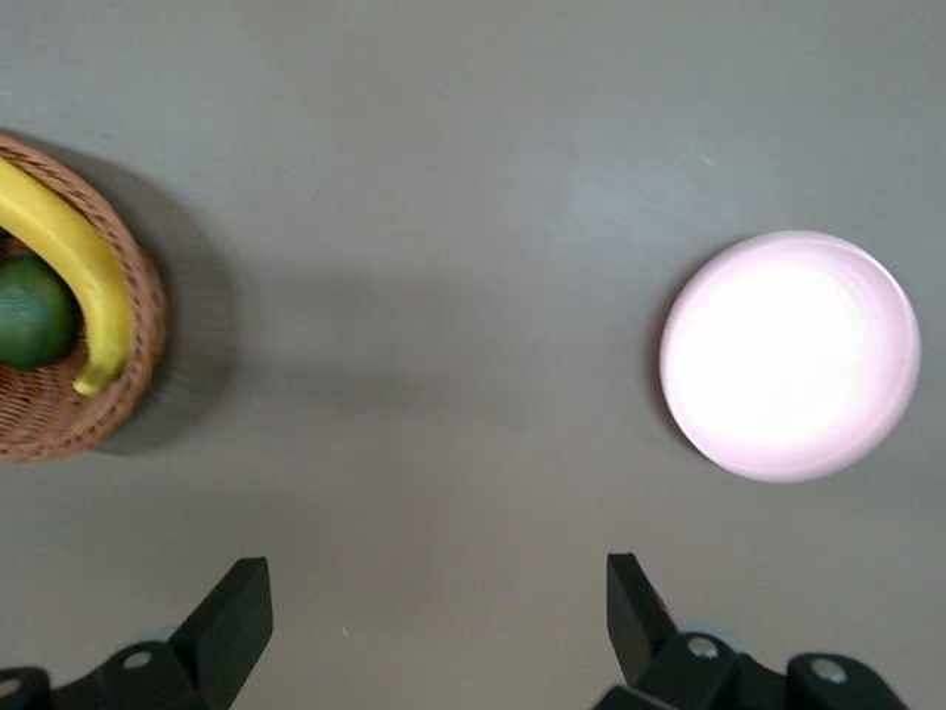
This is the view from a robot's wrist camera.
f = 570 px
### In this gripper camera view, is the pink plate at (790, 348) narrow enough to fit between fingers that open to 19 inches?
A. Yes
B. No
A.

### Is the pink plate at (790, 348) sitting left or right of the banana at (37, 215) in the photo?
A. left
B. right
B.

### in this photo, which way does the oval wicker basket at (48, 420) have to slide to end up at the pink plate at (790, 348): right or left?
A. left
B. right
B.

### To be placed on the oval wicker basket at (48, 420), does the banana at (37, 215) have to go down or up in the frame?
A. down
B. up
A.

